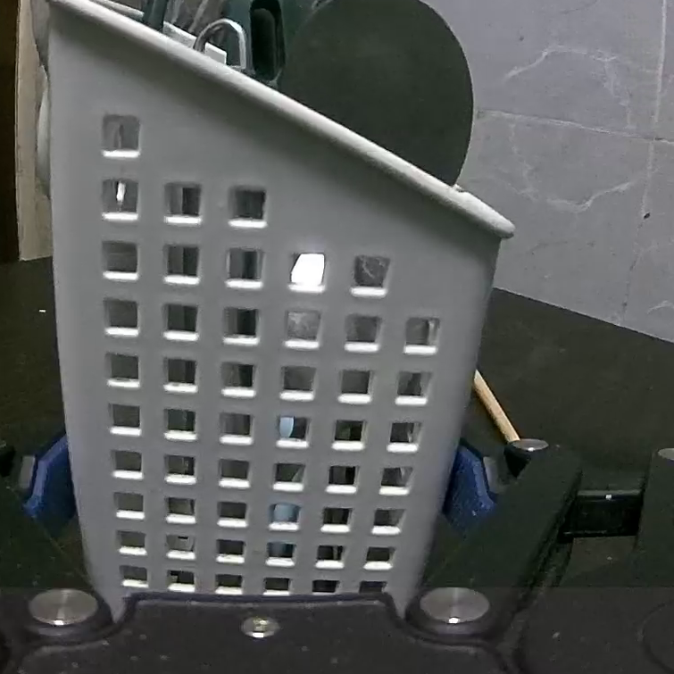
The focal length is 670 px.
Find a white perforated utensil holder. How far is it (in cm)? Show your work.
Position in the image: (270, 292)
Edges: (55, 303), (491, 280)
Size in the image = √((491 − 55)² + (303 − 280)²) = 437 px
Real size ≈ 6.6 cm
Distance = focal length × real size ÷ size in the image = 670 × 6.6 ÷ 437 = 10.1 cm
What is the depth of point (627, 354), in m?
0.40
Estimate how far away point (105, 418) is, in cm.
10.1
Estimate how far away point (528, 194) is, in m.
0.50
